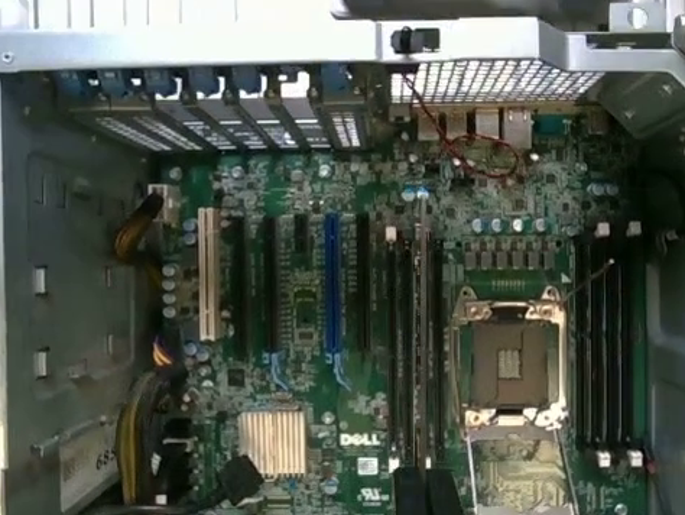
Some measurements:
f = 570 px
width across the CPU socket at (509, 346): 7.7 centimeters
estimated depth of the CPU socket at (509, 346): 38.0 centimeters
